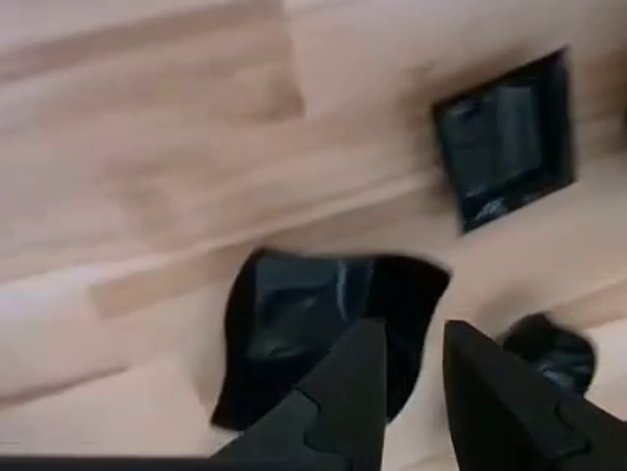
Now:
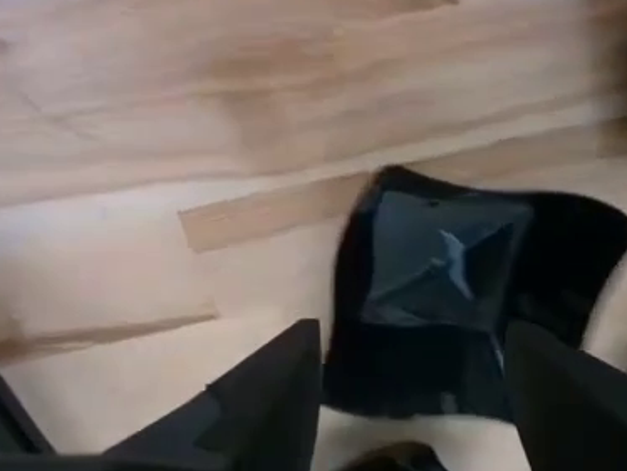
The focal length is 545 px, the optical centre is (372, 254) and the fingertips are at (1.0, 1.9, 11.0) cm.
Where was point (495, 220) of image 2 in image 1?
[342, 275]
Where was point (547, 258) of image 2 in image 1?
[384, 298]
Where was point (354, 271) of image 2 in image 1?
[241, 324]
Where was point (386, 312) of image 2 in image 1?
[267, 353]
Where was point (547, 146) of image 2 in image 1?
[380, 211]
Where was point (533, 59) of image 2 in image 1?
[364, 151]
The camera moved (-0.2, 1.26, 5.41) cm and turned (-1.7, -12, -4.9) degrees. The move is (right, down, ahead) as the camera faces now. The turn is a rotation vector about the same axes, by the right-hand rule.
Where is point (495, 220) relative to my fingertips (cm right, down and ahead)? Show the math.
Same point in image 1: (342, 275)
Lens distortion: small
Without the rotation = (342, 275) rotated by (1.7, 12, 4.9) degrees = (456, 261)
Shift in y = 261 - 220 = 41 px
Pixels from centre = 261 - 254 = 7 px
Depth = (focal length * move down - pixels from centre * move ahead) / shift = (545 * 1.26 - 7 * 5.41) / 41 = (686.7 - 37.87) / 41 = 648.83 / 41 = 15.8 cm
Right of the camera = (x - centre x) * depth / focal length = (495 - 372) * 15.8 / 545 = 3.6 cm
Down from the camera = (y - centre y) * depth / focal length = (220 - 254) * 15.8 / 545 = -1.0 cm
Offset = (right, down, depth) - fingertips = (3.6, -1.0, 15.8) - (1.0, 1.9, 11.0) = (2.6, -2.9, 4.8) cm
Would the fingertips close on that exact spot? no
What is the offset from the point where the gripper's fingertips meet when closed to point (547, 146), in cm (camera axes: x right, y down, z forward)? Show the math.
Same point in image 1: (380, 211)
Lens distortion: small
Without the rotation = (380, 211) rotated by (1.7, 12, 4.9) degrees = (501, 199)
Shift in y = 199 - 146 = 53 px
Pixels from centre = 199 - 254 = -55 px
Depth = (focal length * move down - pixels from centre * move ahead) / shift = (545 * 1.26 - (-55) * 5.41) / 53 = (686.7 - (-297.55)) / 53 = 984.25 / 53 = 18.6 cm
Right of the camera = (x - centre x) * depth / focal length = (547 - 372) * 18.6 / 545 = 6.0 cm
Down from the camera = (y - centre y) * depth / focal length = (146 - 254) * 18.6 / 545 = -3.7 cm
Offset = (right, down, depth) - fingertips = (6.0, -3.7, 18.6) - (1.0, 1.9, 11.0) = (5.0, -5.6, 7.6) cm
Would the fingertips close on that exact spot? no
